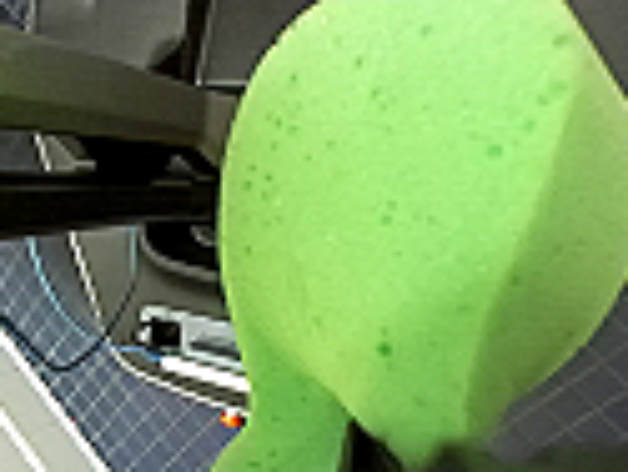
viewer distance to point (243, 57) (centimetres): 45.0
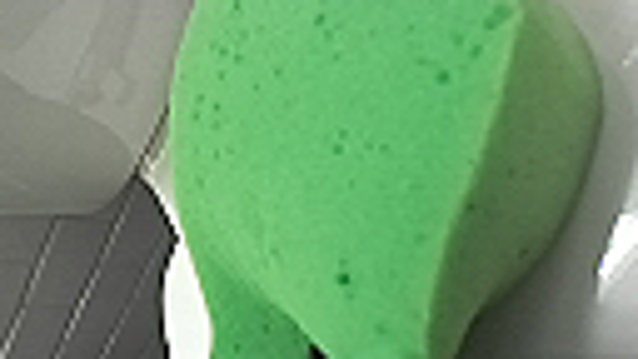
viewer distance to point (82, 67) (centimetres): 27.9
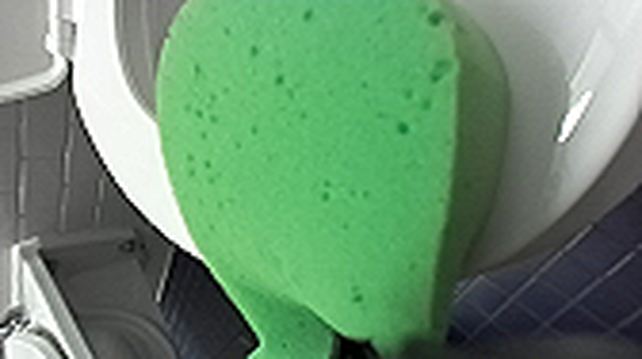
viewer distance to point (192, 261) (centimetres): 109.5
